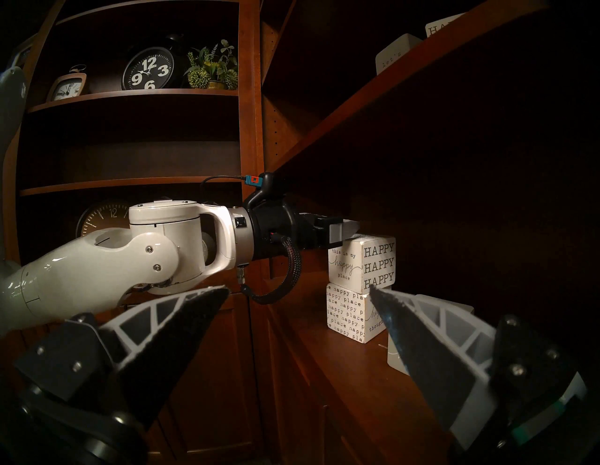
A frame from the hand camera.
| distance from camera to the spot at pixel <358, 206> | 69.7 centimetres |
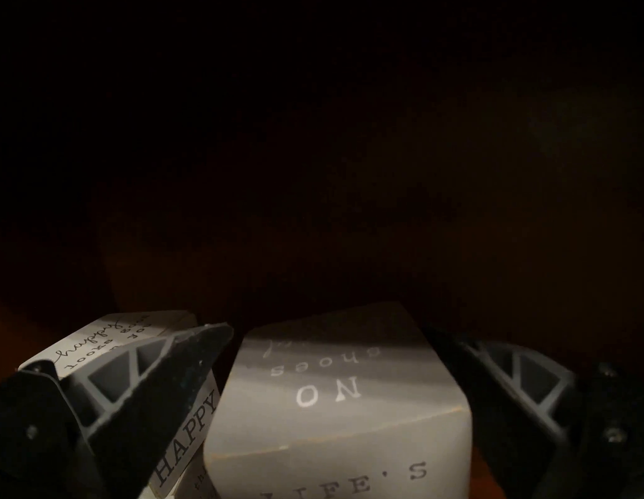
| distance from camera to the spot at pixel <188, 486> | 14.9 centimetres |
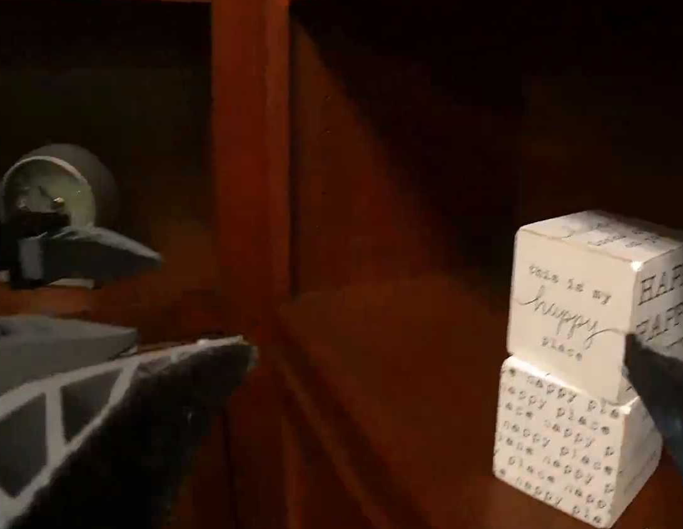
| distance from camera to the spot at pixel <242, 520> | 69.7 centimetres |
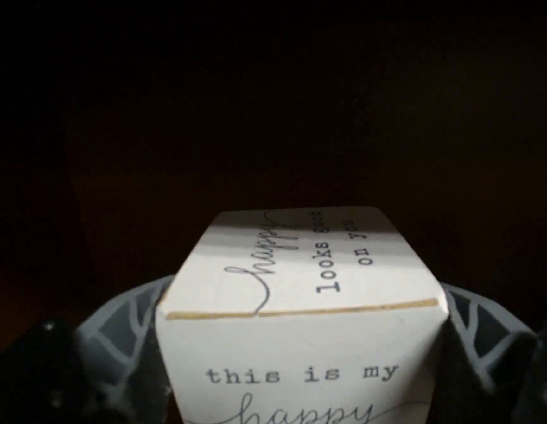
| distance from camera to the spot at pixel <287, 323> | 7.4 centimetres |
